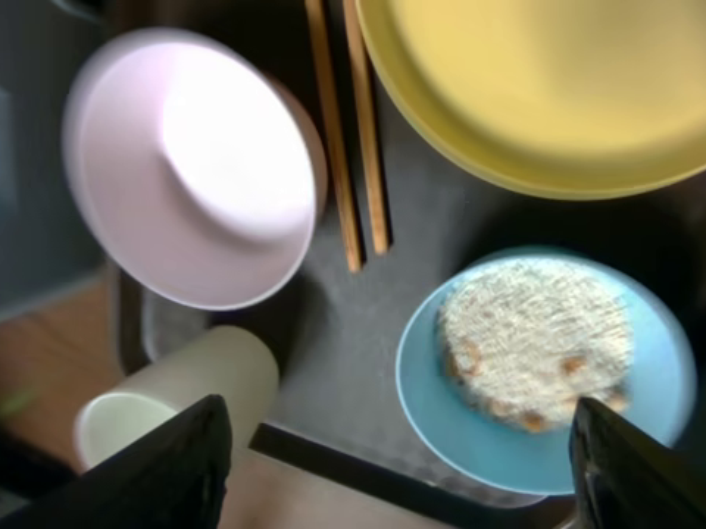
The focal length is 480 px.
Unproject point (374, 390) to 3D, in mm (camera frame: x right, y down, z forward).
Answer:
(13, 74, 282)

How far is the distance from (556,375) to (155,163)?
23.6 centimetres

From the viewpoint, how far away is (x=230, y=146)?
250 mm

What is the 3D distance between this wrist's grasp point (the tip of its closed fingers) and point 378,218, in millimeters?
155

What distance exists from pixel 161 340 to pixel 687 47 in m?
0.32

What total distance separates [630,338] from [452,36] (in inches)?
6.31

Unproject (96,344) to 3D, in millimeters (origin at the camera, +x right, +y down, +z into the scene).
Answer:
(-175, 55, 343)

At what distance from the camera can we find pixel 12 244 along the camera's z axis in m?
0.26

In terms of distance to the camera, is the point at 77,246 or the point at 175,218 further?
the point at 77,246

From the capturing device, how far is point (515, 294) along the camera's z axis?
232mm

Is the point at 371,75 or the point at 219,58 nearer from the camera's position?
the point at 219,58

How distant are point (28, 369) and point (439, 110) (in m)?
0.36

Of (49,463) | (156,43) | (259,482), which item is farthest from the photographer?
(49,463)

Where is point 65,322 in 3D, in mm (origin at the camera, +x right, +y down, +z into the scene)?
(-196, 40, 344)

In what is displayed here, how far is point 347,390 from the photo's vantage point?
288 millimetres

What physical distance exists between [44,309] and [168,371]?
16.0 cm

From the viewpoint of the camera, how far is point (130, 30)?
0.816ft

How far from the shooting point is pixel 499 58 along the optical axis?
199 millimetres

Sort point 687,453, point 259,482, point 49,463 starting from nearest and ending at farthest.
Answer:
point 687,453 < point 259,482 < point 49,463

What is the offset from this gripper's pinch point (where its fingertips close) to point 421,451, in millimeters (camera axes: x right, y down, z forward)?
(34, 80, 193)

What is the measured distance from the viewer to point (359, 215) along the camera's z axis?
24.6cm

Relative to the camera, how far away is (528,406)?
24.5 cm

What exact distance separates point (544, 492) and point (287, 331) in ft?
0.53

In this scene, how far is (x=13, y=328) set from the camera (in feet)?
1.19

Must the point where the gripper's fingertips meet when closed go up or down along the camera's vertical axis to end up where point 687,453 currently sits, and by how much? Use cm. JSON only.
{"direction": "down", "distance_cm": 6.0}

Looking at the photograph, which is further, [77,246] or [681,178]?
[77,246]

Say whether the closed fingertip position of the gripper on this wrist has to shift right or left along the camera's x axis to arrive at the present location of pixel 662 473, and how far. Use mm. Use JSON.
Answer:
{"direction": "right", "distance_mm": 34}
